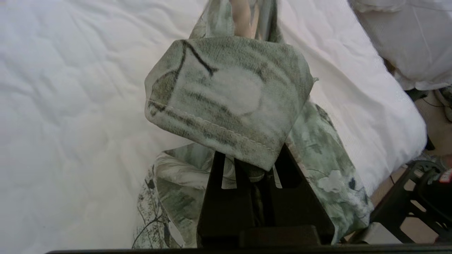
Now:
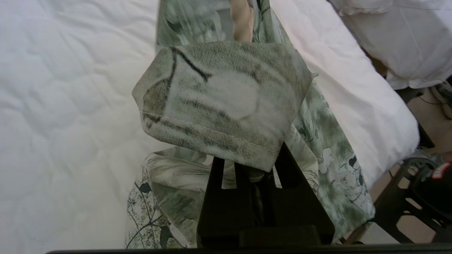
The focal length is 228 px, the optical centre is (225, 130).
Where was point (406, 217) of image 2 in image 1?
[410, 219]
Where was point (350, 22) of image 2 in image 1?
[362, 19]
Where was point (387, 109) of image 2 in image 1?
[397, 111]
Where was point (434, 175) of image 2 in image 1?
[442, 178]
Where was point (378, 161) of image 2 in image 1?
[386, 163]
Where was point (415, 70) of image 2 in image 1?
[423, 71]
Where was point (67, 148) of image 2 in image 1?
[78, 137]
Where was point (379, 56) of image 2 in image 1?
[387, 56]
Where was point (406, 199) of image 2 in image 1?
[411, 201]
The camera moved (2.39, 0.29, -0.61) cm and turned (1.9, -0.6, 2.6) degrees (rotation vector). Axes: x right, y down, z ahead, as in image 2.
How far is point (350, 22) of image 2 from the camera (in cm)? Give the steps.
In image 1: (362, 19)
Lens distortion: small
Without the rotation = (362, 19) rotated by (-1.9, 0.6, -2.6) degrees = (358, 22)
Shift in x = 358 - 350 = 8 px, too small to triangulate
Estimated depth ≈ 91.9 cm
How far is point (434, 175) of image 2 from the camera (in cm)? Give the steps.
In image 1: (442, 178)
Lens distortion: too large to triangulate
Estimated depth ≈ 46.5 cm
